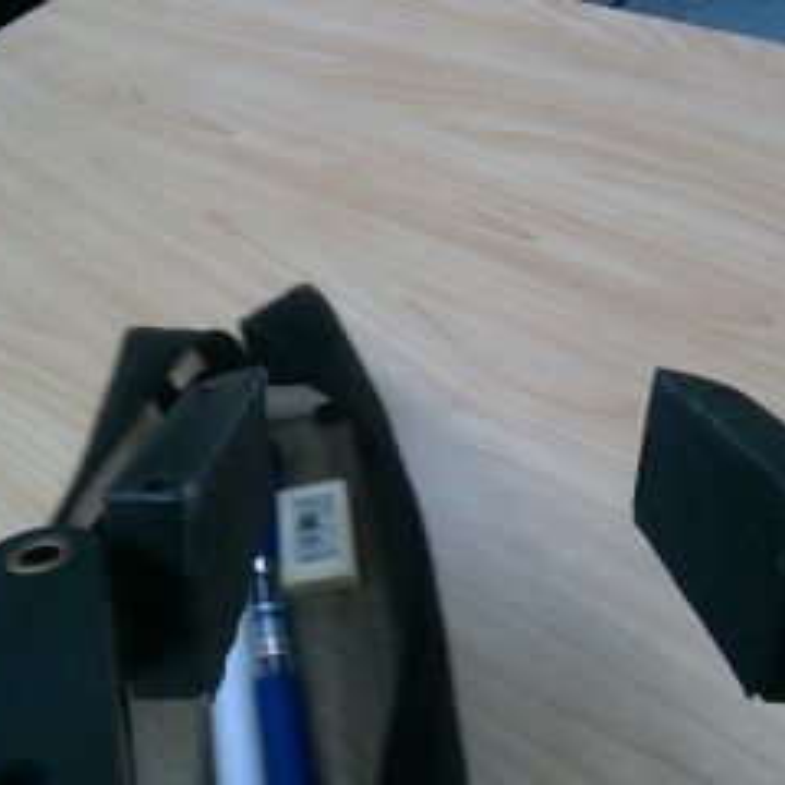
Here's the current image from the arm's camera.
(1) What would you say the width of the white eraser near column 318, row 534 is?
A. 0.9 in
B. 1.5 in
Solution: A
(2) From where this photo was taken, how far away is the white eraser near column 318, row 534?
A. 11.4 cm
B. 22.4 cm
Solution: B
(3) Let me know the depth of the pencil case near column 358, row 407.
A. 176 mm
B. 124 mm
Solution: A
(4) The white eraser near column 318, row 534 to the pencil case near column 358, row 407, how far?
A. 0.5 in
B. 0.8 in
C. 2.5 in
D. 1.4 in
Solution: C
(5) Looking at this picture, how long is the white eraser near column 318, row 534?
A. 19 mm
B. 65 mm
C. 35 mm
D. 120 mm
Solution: C
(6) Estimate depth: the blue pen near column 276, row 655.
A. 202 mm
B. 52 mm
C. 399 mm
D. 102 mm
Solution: A
